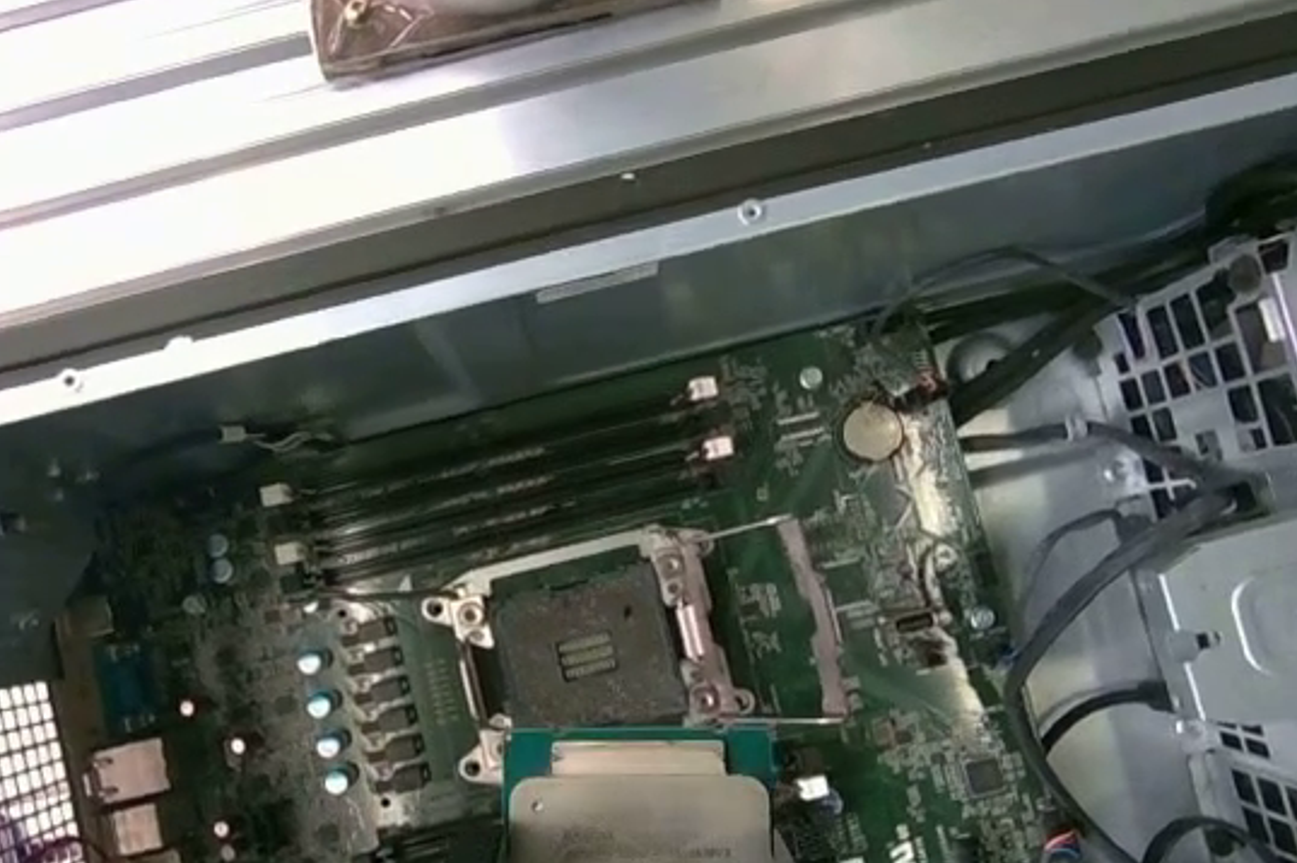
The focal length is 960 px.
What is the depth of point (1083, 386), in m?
0.349
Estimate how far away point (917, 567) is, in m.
0.328
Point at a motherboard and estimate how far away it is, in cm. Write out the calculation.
Pixel: (729, 541)
Opposite edges: (98, 808), (1004, 630)
Apparent span = √((1004 − 98)² + (808 − 630)²) = 923 px
Actual span ≈ 30.3 cm
Distance = focal length × actual span ÷ apparent span = 960 × 30.3 ÷ 923 = 31.5 cm
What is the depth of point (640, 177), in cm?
18.6
